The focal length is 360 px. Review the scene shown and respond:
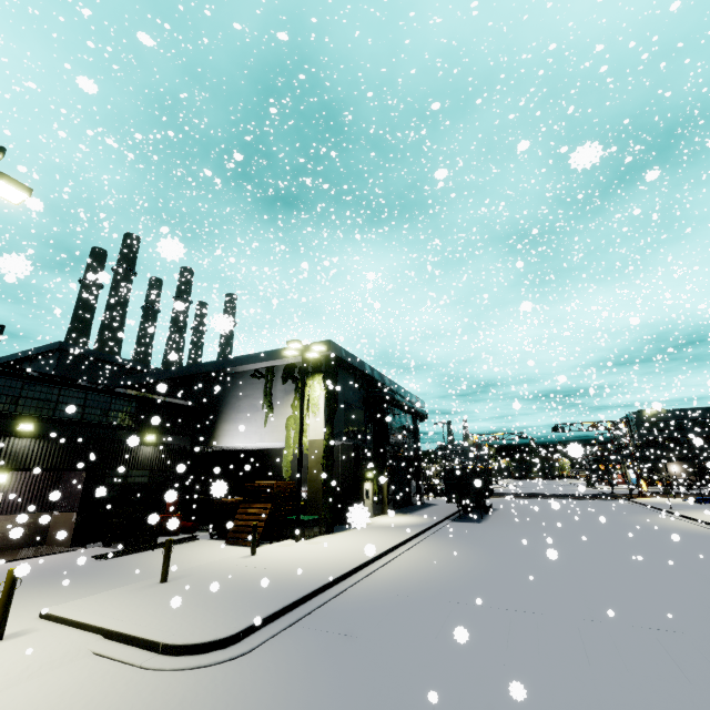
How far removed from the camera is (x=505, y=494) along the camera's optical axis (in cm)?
4875

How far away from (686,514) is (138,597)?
33.9 meters

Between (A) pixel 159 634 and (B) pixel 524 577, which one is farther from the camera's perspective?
(B) pixel 524 577

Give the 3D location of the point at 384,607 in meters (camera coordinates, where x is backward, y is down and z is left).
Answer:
(-9.30, 6.61, -0.77)

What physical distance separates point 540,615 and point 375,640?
14.1ft

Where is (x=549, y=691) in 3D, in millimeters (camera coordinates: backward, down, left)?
(-5664, 5372, -3106)

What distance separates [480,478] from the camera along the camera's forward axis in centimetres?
2791

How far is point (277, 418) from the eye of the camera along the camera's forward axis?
878 inches

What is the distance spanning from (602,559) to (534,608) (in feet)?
24.0

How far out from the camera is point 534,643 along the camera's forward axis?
723 cm

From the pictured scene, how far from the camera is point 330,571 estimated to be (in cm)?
1170

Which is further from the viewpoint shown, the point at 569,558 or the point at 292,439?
the point at 292,439

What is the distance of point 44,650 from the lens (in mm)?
6953

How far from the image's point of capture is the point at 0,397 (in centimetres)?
1512

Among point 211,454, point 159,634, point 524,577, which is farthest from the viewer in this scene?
point 211,454

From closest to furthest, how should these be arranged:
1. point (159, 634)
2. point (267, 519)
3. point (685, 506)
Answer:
1. point (159, 634)
2. point (267, 519)
3. point (685, 506)

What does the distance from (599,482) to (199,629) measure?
9536cm

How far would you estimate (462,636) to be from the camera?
434cm

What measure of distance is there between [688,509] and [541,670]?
32987 mm

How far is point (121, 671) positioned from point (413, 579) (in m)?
8.27

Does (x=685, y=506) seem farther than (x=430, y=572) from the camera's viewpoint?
Yes

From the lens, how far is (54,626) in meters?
8.08

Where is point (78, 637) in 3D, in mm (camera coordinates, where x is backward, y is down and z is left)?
(-7508, 5971, 5854)
